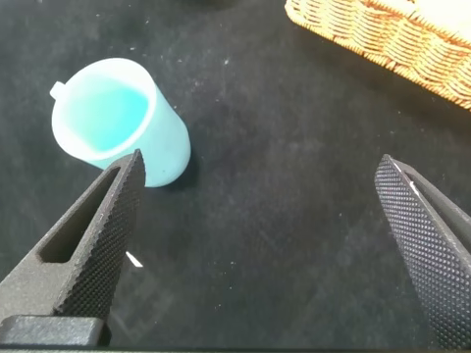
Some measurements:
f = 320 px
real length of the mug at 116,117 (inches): 4.3
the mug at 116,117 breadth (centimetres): 7.2
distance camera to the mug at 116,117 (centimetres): 26.2
